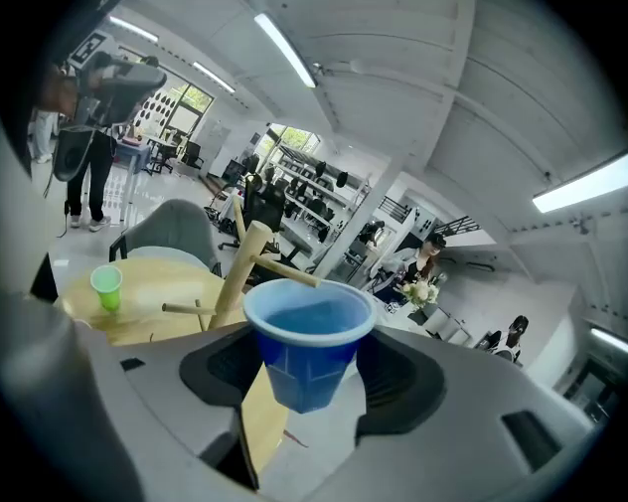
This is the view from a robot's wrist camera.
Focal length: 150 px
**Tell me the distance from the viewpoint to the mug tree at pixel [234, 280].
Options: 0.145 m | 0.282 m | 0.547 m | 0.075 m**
0.145 m

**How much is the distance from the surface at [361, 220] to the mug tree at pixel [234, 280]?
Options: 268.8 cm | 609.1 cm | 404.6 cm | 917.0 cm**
268.8 cm

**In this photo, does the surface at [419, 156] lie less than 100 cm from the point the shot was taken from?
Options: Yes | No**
No

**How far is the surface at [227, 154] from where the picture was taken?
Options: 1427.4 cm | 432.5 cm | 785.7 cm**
432.5 cm

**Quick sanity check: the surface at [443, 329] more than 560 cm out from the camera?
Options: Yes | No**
No

